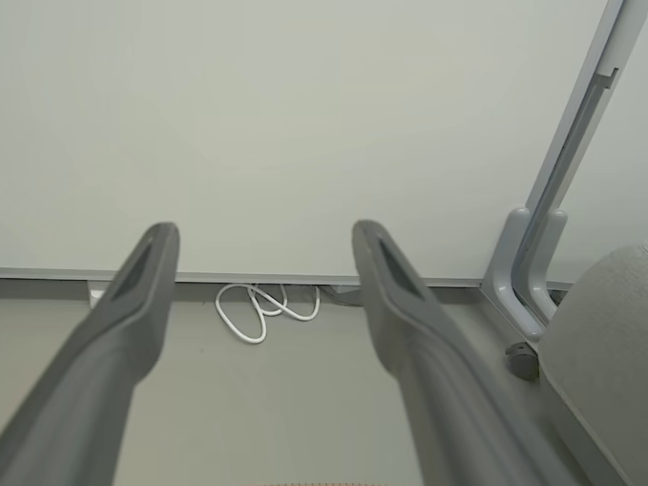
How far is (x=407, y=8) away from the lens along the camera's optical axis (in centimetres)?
64.4

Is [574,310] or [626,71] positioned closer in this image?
[574,310]

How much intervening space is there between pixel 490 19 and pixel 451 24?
5.9 centimetres

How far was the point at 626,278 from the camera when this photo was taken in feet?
1.99

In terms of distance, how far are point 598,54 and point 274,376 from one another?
72.9 cm

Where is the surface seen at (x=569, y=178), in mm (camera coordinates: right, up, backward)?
(441, 119, -871)

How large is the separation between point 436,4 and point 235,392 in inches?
25.29

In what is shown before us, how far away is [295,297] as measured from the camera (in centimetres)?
93.3

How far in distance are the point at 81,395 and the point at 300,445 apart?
654 mm

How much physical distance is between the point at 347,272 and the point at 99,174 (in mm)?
466

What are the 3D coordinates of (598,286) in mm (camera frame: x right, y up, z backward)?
(356, -56, -640)

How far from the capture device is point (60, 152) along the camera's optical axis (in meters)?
0.65

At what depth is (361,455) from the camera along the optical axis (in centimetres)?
67.4

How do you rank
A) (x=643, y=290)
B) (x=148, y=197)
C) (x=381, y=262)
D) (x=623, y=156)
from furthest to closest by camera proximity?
(x=623, y=156), (x=148, y=197), (x=643, y=290), (x=381, y=262)

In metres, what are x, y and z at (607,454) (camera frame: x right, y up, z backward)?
(0.335, -0.249, -0.596)

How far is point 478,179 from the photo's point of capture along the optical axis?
2.735 ft

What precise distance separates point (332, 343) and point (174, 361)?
27.5 cm

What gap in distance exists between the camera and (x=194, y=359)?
2.471 feet

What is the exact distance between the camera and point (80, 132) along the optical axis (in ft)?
2.09

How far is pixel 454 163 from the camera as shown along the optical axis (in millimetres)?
805

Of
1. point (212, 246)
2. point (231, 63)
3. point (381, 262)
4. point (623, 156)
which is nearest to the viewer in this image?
point (381, 262)

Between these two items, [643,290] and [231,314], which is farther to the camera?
[231,314]

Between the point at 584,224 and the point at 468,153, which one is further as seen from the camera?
the point at 584,224
